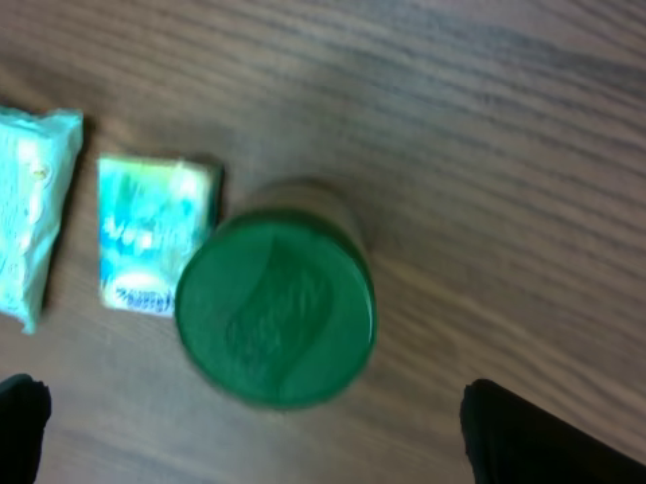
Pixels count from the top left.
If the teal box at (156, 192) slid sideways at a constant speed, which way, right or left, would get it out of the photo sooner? Left.
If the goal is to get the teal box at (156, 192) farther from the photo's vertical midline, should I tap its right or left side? Right.
